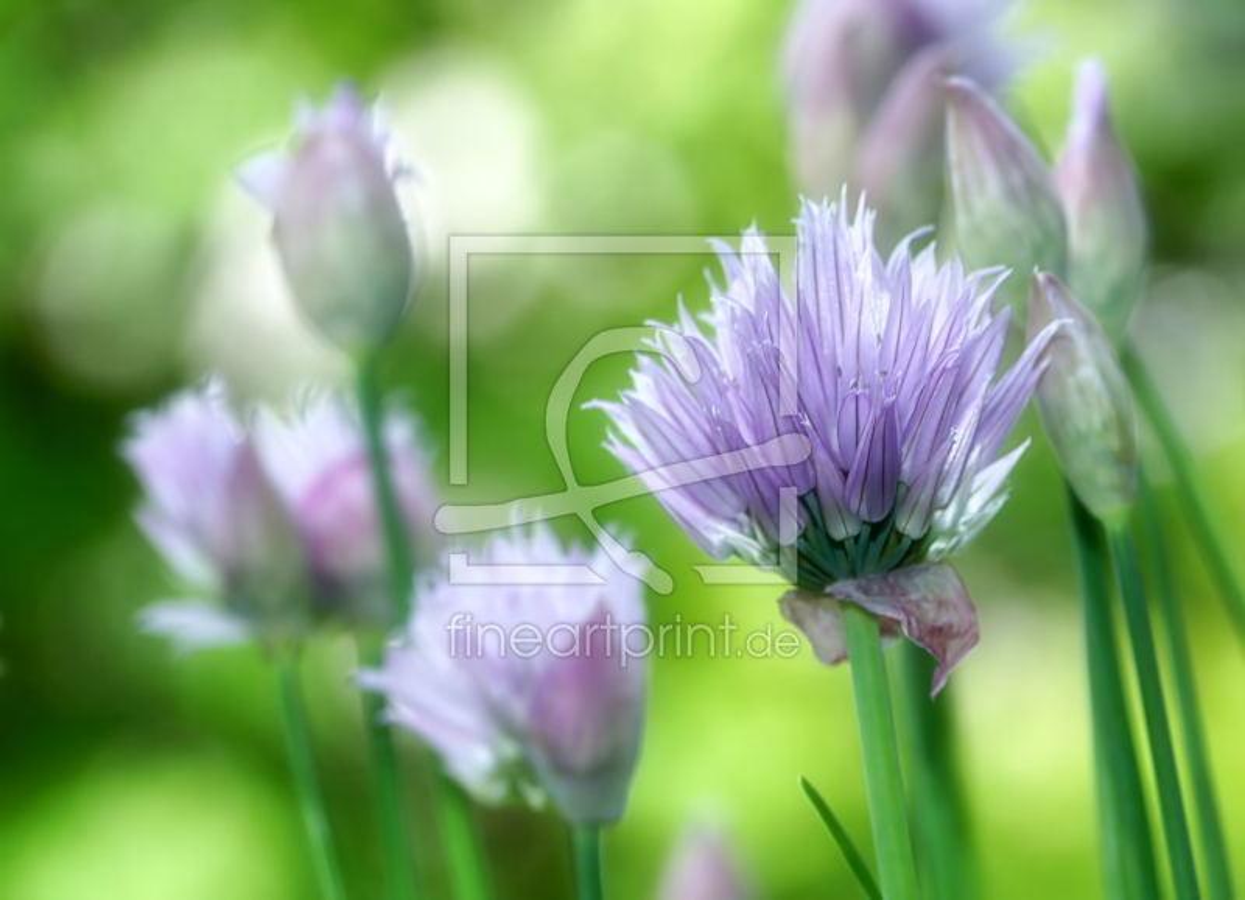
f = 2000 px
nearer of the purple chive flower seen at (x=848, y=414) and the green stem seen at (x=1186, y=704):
purple chive flower
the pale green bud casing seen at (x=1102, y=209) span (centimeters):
2.1
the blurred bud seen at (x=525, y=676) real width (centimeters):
2.2
